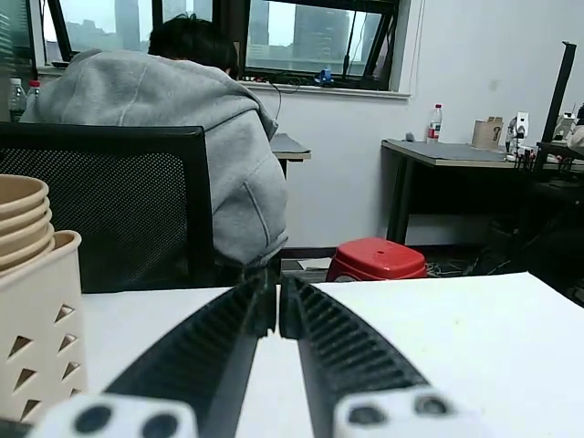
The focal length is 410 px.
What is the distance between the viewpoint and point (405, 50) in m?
1.501

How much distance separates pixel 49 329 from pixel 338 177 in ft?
4.699

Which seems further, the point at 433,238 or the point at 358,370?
the point at 433,238

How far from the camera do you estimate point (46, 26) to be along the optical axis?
1.391 meters

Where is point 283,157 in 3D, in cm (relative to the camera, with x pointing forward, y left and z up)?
(121.7, 1.3, 16.1)

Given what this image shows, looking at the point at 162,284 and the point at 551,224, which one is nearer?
the point at 162,284

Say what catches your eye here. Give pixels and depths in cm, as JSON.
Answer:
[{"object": "stacked cup rims", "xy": [19, 219], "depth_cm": 15.6}, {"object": "basket", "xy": [36, 309], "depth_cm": 16.5}]

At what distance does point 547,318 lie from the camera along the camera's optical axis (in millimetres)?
417

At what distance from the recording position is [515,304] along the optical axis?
0.439 metres

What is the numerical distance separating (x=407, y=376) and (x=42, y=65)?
5.313ft

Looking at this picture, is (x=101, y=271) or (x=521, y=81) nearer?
(x=101, y=271)

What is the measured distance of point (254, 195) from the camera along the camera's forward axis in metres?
0.603

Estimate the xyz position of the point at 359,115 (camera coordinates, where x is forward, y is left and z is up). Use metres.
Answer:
(1.519, -0.265, 0.355)

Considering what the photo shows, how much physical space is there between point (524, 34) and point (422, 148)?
61.2cm

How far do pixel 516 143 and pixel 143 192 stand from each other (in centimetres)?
127.4

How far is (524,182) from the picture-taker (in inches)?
51.88

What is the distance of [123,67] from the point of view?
0.578 m

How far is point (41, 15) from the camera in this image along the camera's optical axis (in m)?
1.359
